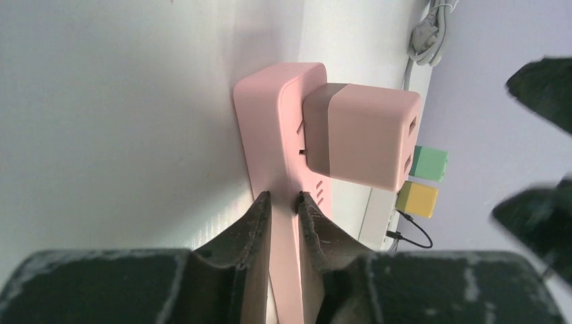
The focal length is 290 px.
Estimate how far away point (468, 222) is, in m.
0.652
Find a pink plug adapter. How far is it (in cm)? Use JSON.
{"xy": [360, 117], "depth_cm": 11.7}
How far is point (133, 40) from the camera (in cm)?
8.8
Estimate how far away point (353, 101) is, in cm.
11.8
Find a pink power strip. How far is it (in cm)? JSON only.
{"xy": [270, 92], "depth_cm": 11.6}
